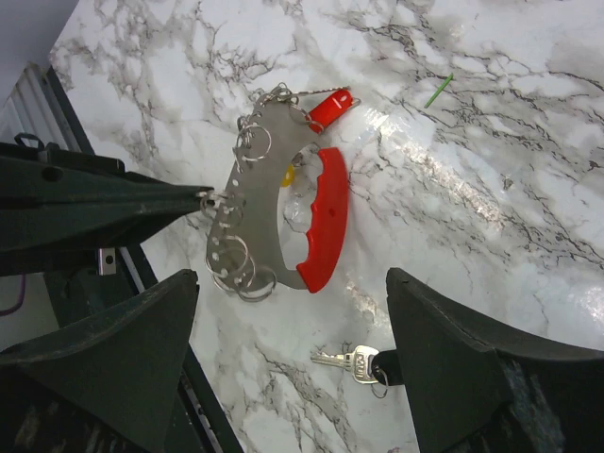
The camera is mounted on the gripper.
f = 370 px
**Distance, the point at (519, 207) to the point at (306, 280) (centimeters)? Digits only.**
13.4

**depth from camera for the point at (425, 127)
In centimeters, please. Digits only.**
25.4

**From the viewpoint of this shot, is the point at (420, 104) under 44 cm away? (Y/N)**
Y

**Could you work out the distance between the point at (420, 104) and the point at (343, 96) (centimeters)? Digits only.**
5.9

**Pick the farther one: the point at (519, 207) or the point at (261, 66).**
point at (261, 66)

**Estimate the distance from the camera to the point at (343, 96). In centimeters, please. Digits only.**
28.4

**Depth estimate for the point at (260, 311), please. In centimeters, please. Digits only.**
30.1

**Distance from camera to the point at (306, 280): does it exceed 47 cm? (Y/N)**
N

